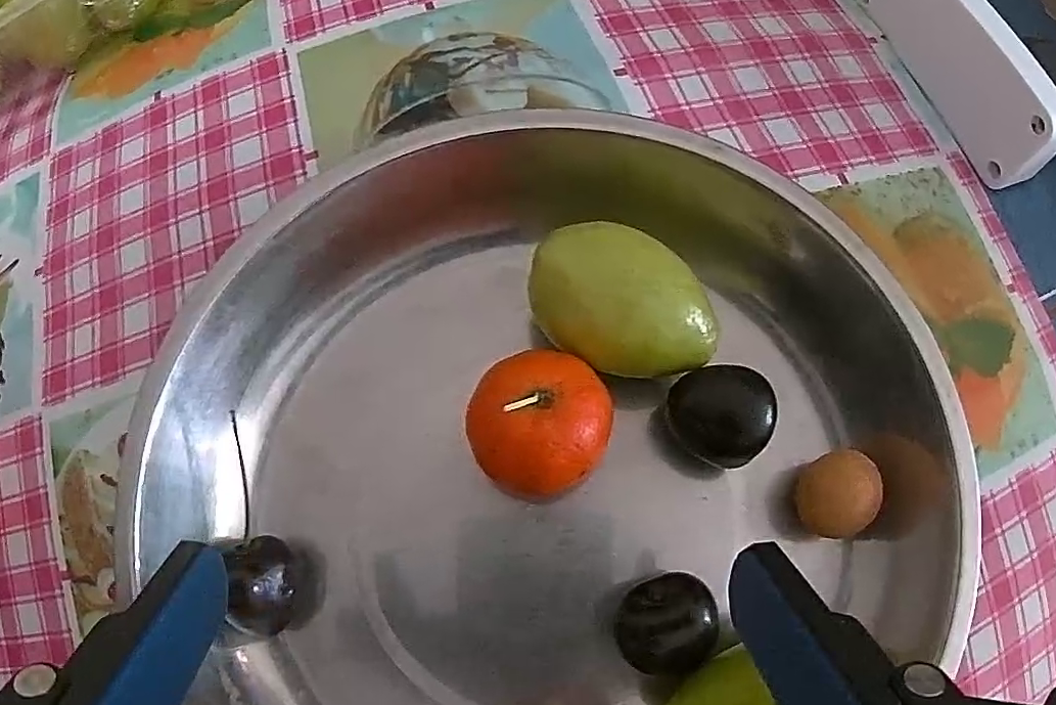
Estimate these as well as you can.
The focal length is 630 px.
object width the green fruit at pixel x=615, y=299 (millimeters): 47
the orange at pixel x=536, y=413 span across (millimeters): 37
